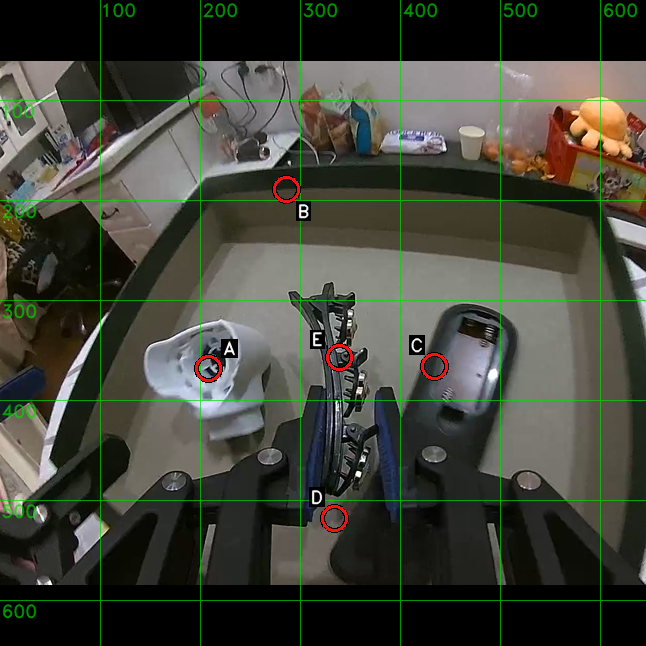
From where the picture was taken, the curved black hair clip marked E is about 129 mm away.
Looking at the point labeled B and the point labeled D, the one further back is the point labeled B.
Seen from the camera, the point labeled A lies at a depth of 152 mm.
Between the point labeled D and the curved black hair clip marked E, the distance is 78 mm.
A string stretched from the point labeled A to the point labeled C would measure 111 mm.
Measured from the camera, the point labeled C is 141 mm away.
